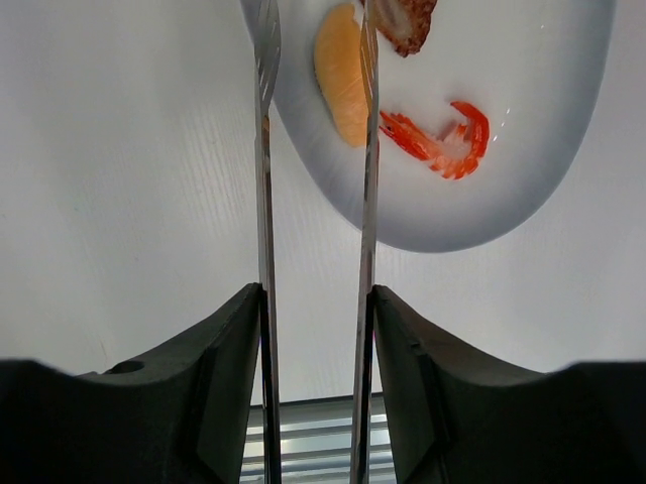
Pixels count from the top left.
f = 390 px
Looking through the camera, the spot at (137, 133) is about 0.257 m away.
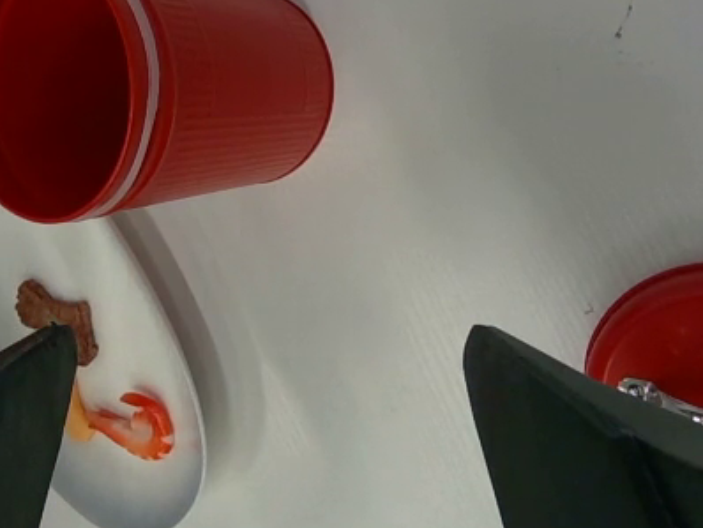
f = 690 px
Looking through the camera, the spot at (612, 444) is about 0.090 m away.
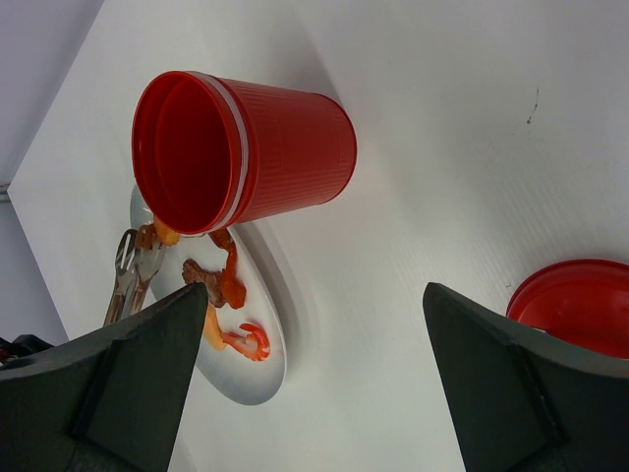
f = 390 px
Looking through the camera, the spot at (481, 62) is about 0.269 m away.
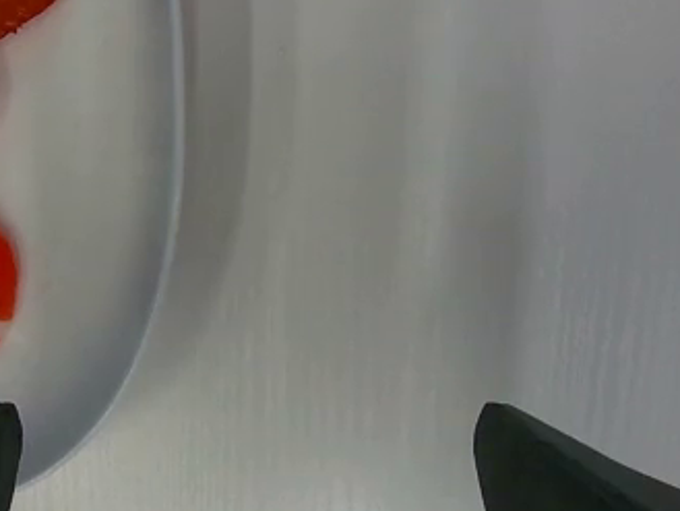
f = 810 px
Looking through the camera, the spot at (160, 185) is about 0.224 m away.
